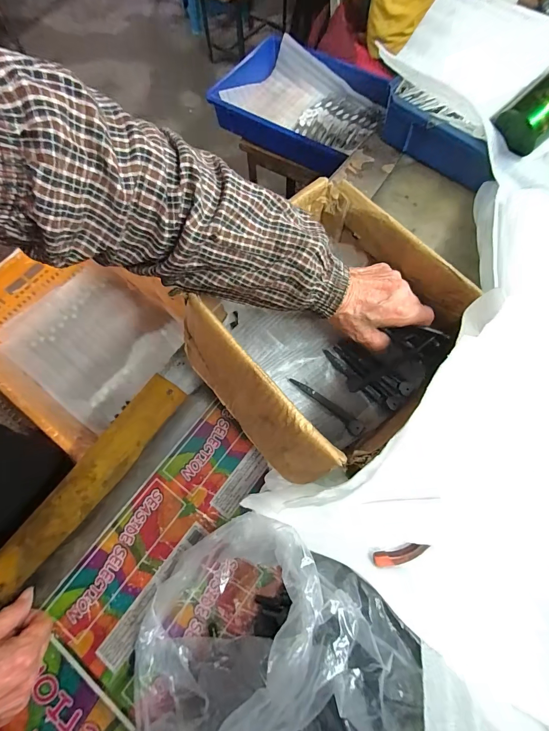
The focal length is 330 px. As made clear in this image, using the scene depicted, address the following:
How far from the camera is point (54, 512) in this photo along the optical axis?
389 millimetres

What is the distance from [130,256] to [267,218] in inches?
4.53

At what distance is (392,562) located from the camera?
337 mm

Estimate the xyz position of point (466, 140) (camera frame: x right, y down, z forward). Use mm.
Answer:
(281, -330, 489)

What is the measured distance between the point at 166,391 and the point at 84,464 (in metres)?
0.13

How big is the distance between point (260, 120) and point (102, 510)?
826 mm

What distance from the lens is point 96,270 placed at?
81.7 cm

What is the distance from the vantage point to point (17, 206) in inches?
7.46

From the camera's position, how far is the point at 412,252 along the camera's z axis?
1.149 ft

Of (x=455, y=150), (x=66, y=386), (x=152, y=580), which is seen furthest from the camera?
(x=66, y=386)

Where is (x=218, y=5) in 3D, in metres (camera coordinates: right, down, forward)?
(-0.308, -1.965, 1.823)

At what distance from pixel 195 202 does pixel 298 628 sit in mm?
320

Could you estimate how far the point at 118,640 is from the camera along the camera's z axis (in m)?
0.35

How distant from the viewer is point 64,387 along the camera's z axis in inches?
29.47

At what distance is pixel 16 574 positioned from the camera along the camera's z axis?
367 millimetres

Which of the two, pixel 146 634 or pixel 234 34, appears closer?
pixel 146 634

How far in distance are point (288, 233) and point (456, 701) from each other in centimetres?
40.5

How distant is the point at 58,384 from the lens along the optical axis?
0.75 meters

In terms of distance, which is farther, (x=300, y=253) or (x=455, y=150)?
(x=455, y=150)

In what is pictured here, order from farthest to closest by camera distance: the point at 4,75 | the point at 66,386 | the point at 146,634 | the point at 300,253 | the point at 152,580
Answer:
1. the point at 66,386
2. the point at 152,580
3. the point at 146,634
4. the point at 300,253
5. the point at 4,75

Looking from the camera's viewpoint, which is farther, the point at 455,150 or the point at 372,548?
the point at 455,150

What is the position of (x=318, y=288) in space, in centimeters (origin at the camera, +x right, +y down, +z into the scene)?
(3.9, -7.0, 30.3)

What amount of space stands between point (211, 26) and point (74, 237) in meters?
2.55
